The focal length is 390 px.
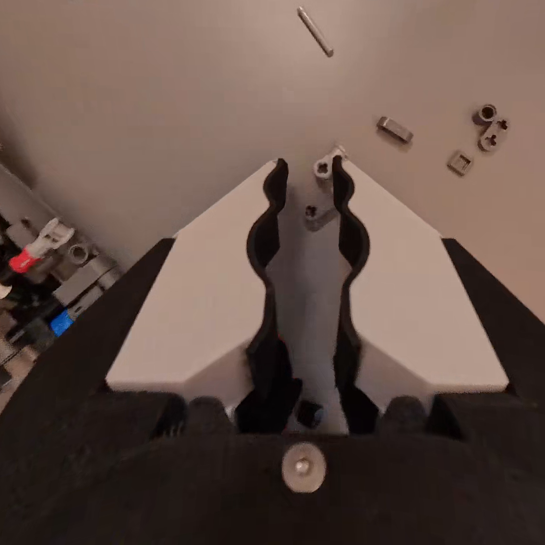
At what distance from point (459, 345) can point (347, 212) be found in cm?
4.5

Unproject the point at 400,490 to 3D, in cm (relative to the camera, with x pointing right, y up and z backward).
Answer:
(1.6, -2.6, -5.2)

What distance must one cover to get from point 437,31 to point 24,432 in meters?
0.180

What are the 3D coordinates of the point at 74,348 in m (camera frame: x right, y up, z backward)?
(-0.034, -0.012, -0.075)

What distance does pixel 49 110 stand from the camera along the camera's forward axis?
0.175 m

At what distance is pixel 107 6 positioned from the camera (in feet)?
0.538

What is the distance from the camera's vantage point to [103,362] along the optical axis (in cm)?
7.3

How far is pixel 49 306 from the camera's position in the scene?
0.543ft

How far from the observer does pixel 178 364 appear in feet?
0.235

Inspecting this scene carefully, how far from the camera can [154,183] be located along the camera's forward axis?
0.172 metres

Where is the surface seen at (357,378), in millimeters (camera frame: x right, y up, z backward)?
(17, -19, -79)

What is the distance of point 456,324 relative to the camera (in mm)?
73

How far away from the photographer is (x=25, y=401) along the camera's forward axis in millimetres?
69

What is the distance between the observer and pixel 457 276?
82 mm
